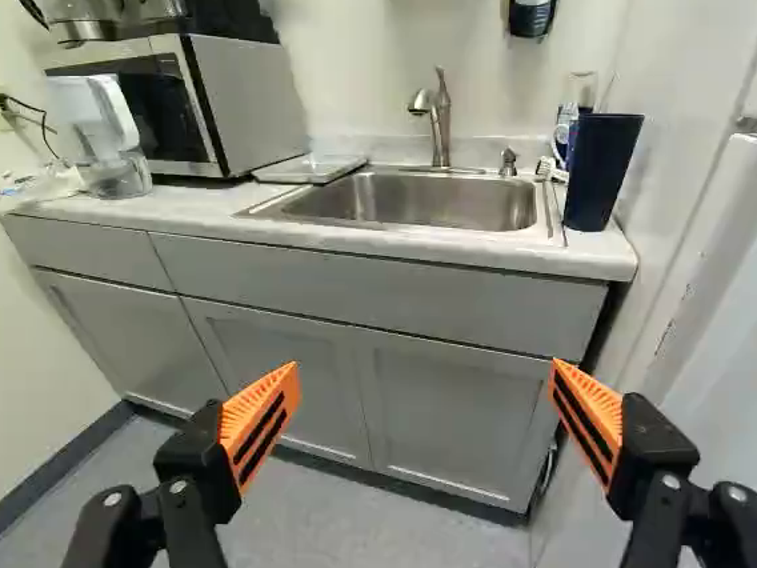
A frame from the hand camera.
Would the microwave at [203, 104] mostly fit inside a crop of the image's right half? Answer: no
Which way, left or right, should you tell someone standing in front of the camera and facing it to turn so the microwave at [203, 104] is straight ahead? Answer: right
